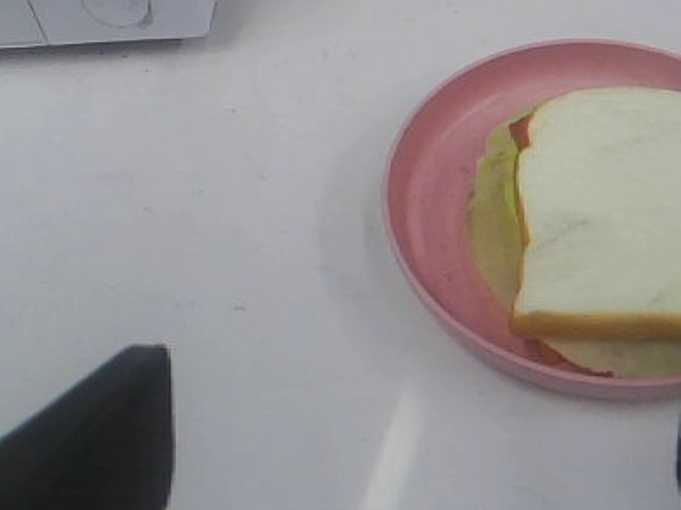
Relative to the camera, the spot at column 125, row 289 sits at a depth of 43.9 centimeters.
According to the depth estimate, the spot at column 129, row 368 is 11.0 centimeters from the camera.
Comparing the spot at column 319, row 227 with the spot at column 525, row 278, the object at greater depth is the spot at column 319, row 227.
